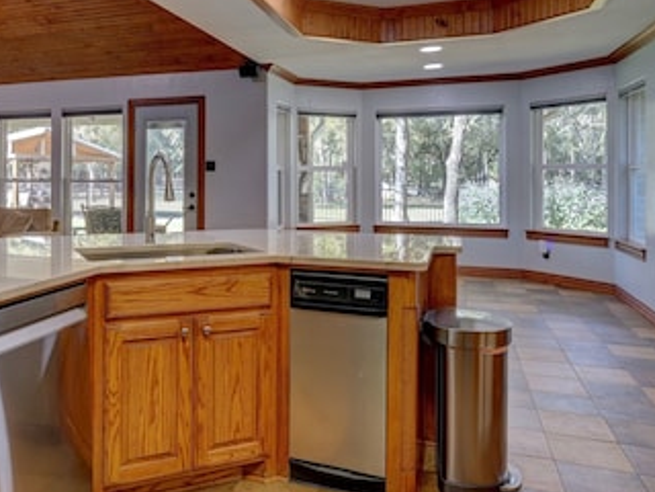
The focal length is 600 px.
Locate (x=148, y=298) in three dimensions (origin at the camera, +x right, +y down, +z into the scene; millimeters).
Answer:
(-629, 182, 2045)

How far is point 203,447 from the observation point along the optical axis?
224 cm

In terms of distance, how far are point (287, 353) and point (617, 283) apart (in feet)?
15.7

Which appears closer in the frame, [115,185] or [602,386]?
[602,386]

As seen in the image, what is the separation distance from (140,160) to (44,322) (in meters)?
4.71

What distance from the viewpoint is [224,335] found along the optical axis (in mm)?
2231

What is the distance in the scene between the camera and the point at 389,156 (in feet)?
23.8

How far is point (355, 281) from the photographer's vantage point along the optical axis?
2293mm

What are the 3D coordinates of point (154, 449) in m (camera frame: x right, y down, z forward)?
(-0.62, 0.71, 2.14)

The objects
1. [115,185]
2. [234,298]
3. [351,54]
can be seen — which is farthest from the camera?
[115,185]

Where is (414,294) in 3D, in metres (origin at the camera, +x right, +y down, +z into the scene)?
(0.29, 0.16, 2.29)

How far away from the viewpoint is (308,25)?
4.48 m

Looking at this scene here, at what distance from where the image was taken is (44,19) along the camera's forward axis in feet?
16.6

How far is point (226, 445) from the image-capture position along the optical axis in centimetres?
230

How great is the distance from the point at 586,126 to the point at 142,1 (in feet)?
14.9

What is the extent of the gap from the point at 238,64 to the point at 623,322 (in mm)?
3913

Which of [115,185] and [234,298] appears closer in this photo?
[234,298]

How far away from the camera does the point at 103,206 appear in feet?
21.2

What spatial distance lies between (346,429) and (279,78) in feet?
14.6

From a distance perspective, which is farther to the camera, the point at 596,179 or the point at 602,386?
the point at 596,179

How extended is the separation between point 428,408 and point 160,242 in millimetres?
1341

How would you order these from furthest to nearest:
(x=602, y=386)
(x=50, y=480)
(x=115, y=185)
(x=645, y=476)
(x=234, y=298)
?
1. (x=115, y=185)
2. (x=602, y=386)
3. (x=645, y=476)
4. (x=234, y=298)
5. (x=50, y=480)

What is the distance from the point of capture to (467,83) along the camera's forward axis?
22.8 ft
